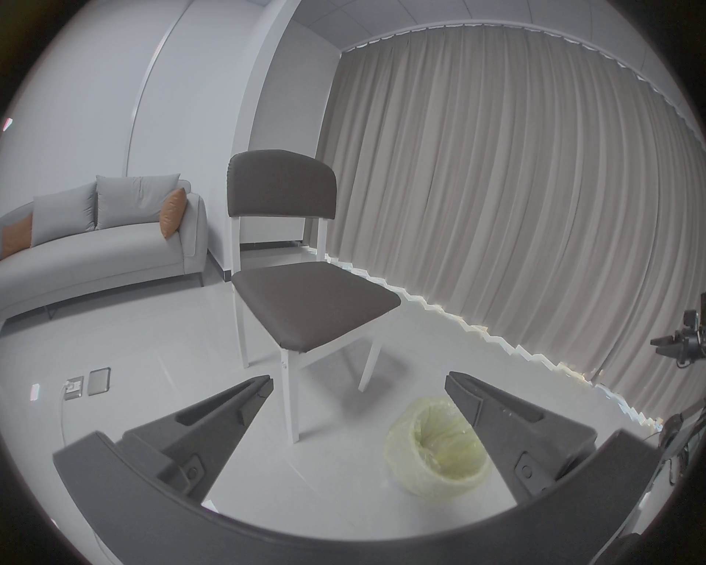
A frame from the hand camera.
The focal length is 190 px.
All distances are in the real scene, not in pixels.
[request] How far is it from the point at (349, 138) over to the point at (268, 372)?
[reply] Somewhere around 228 centimetres.
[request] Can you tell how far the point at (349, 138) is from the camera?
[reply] It's roughly 180 centimetres from the lens.
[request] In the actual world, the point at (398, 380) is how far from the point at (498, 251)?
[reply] Around 112 centimetres.
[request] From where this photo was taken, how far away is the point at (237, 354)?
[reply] Looks like 73 centimetres.
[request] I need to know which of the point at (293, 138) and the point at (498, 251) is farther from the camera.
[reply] The point at (293, 138) is farther.
